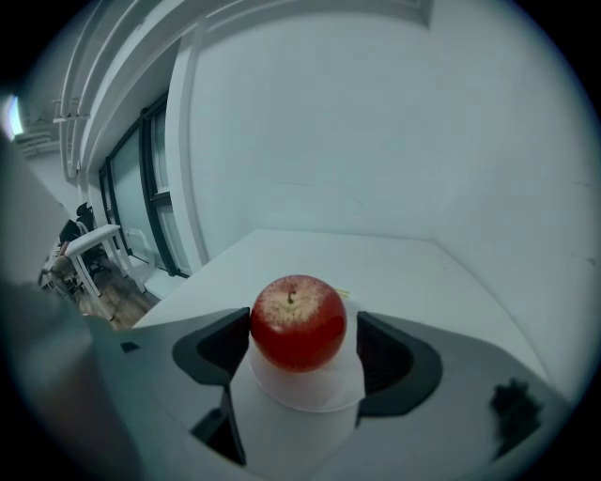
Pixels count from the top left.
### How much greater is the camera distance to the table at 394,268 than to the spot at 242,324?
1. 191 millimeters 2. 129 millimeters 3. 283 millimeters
1.

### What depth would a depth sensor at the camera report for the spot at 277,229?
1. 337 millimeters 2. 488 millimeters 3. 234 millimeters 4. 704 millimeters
2.

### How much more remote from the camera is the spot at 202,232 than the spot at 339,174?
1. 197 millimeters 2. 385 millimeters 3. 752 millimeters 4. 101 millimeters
1.

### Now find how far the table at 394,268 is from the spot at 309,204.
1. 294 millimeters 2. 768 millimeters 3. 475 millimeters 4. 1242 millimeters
1.

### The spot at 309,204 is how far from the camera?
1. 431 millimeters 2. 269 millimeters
1.

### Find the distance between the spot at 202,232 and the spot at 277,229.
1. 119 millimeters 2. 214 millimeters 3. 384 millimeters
3.

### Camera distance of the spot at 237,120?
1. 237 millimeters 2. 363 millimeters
2.

